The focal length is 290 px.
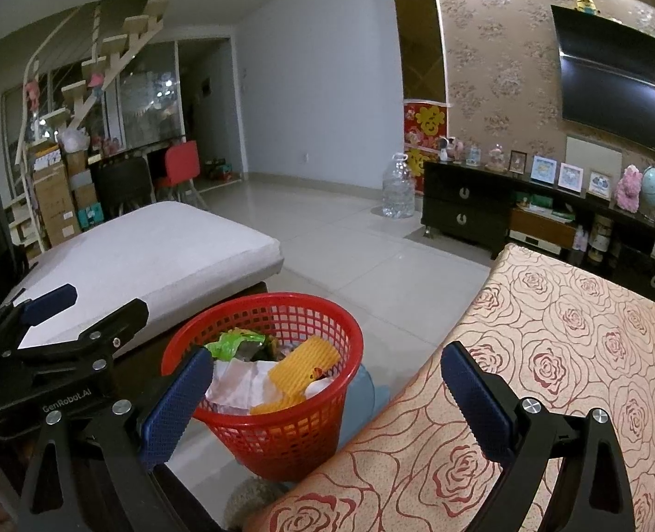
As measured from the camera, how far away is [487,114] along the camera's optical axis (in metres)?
1.375

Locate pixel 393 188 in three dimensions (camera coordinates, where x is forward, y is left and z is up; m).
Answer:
(1.855, -0.446, 0.527)

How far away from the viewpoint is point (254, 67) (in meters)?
2.716

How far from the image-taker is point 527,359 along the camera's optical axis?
0.291 meters

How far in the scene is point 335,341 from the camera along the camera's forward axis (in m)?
0.332

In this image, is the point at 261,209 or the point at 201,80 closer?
the point at 261,209

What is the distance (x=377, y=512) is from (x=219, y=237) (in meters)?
0.609

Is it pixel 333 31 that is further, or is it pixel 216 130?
pixel 216 130

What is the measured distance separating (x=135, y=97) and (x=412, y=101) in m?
3.016

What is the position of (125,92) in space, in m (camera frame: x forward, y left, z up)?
(2.232, 2.331, 2.022)

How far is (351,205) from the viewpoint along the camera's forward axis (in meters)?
2.164

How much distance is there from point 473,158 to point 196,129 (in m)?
4.640

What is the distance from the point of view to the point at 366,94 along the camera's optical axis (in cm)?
193.5

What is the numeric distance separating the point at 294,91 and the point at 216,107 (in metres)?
1.816

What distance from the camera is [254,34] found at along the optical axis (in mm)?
2478

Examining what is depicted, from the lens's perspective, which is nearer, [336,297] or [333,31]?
[336,297]

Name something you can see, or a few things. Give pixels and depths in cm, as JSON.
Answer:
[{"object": "rose-patterned cloth-covered table", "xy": [538, 358], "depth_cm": 28.9}]

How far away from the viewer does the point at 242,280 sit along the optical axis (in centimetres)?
58.4
